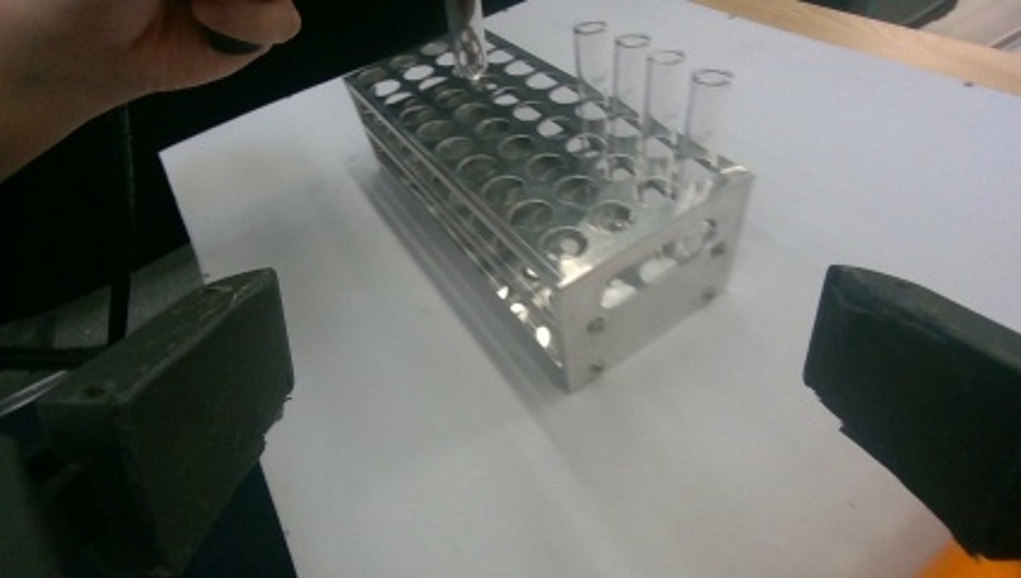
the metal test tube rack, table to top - 7.4 cm
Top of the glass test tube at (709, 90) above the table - 11.2 cm
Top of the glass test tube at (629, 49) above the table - 11.2 cm
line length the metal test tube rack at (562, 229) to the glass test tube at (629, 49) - 8.6 cm
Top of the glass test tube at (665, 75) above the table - 11.2 cm
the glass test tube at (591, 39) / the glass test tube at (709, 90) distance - 7.0 cm
